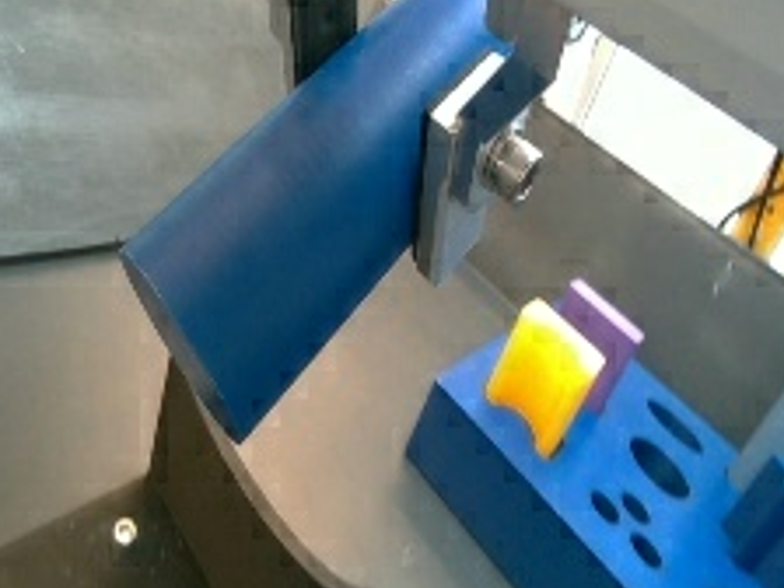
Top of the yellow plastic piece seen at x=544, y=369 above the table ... 0.10 meters.
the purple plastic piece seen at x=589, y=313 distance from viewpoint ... 0.38 meters.
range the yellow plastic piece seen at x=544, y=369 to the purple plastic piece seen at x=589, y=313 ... 0.07 meters.
